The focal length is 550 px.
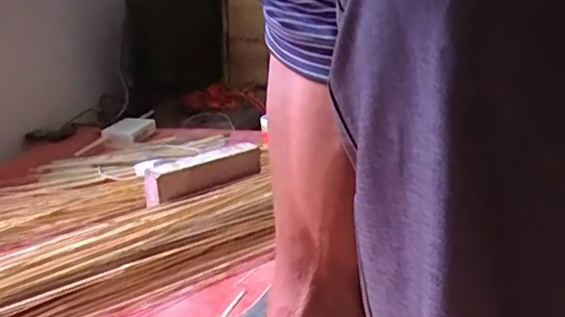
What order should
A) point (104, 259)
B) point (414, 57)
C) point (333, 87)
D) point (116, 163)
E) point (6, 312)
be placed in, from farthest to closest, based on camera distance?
1. point (116, 163)
2. point (104, 259)
3. point (6, 312)
4. point (333, 87)
5. point (414, 57)

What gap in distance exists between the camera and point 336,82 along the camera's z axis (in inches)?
8.54

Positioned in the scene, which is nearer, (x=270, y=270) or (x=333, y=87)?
(x=333, y=87)

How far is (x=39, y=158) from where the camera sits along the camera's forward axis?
1.29 m

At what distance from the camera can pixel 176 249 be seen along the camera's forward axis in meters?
0.85

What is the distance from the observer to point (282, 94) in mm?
299

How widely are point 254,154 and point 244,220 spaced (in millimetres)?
189

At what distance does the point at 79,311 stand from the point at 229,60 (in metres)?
1.52

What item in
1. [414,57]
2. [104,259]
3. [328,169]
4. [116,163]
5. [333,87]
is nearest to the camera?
[414,57]

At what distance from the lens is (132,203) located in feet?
3.35

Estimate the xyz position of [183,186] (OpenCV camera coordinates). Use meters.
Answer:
(-0.172, 0.049, 0.961)

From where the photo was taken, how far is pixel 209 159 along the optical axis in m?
1.00

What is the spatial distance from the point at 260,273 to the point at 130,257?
0.19 meters

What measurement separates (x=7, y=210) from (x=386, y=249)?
0.96 meters

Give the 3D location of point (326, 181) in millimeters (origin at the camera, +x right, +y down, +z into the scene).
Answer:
(21, 11, 270)

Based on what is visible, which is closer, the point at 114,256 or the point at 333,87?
the point at 333,87

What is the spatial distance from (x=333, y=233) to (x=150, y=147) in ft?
3.99

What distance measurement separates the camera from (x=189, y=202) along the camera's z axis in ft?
3.09

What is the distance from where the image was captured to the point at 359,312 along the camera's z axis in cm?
29.8

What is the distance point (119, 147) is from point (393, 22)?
1.31 metres

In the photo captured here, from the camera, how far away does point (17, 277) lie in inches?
28.99

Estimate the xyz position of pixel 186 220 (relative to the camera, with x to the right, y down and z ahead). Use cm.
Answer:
(-15.5, 10.1, 88.8)

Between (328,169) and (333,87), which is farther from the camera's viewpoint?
(328,169)
